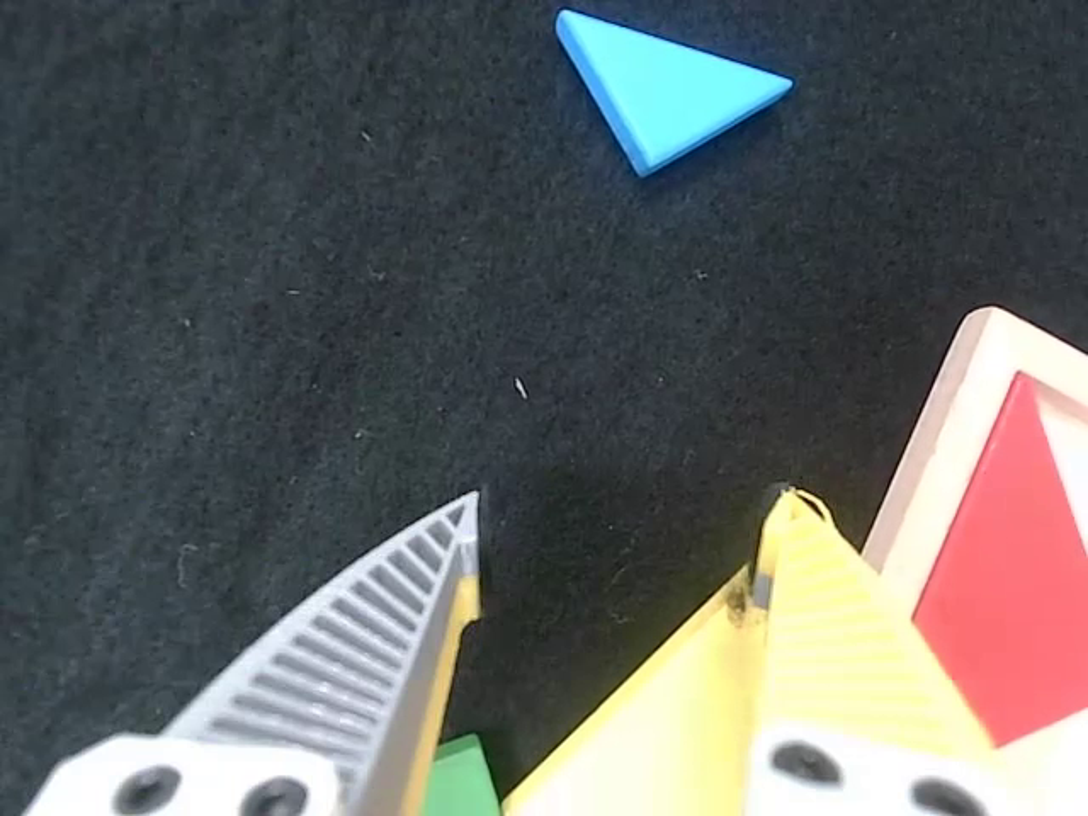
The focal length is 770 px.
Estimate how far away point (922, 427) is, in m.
0.157
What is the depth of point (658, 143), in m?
0.146
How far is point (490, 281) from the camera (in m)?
0.149
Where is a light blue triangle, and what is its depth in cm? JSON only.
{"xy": [672, 101], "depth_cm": 14.6}
